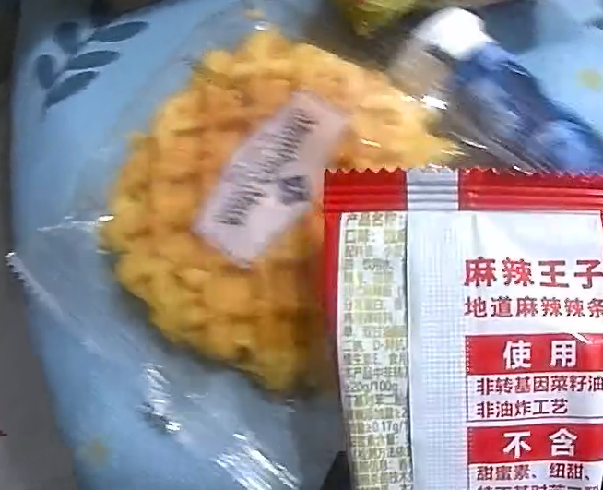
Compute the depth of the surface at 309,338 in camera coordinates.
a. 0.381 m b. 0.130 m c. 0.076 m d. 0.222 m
b. 0.130 m
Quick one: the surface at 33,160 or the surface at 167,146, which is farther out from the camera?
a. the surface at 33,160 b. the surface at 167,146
a. the surface at 33,160
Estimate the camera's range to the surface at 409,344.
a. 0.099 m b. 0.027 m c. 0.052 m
a. 0.099 m
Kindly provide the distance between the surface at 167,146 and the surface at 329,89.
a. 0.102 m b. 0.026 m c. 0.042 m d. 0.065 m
c. 0.042 m
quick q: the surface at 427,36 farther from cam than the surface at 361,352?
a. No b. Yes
b. Yes
